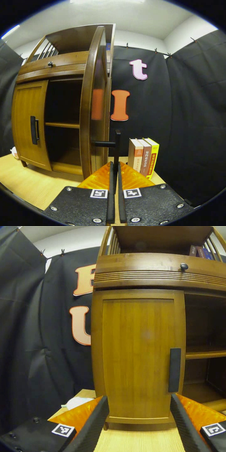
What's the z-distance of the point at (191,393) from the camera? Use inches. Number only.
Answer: 20.9
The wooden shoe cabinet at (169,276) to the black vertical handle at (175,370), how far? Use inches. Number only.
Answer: 11.5
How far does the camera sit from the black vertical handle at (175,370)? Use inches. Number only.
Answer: 11.7
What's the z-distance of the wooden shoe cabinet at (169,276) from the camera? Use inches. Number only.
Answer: 11.9
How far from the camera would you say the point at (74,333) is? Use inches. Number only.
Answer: 37.9
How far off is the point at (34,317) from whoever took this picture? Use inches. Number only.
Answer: 34.5
